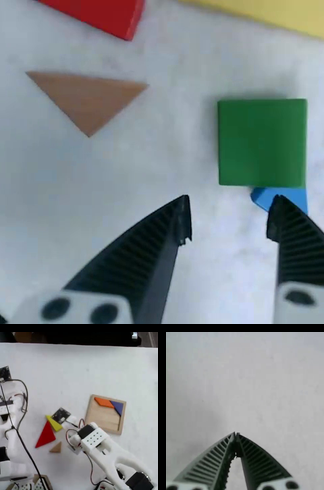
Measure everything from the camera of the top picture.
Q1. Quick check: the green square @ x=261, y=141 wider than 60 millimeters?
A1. No.

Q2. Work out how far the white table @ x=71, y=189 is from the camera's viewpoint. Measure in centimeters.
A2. Roughly 14.5 centimeters.

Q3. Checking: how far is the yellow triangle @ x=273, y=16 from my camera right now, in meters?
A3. Roughly 0.114 meters.

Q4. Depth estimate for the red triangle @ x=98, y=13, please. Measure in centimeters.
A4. Roughly 11.3 centimeters.

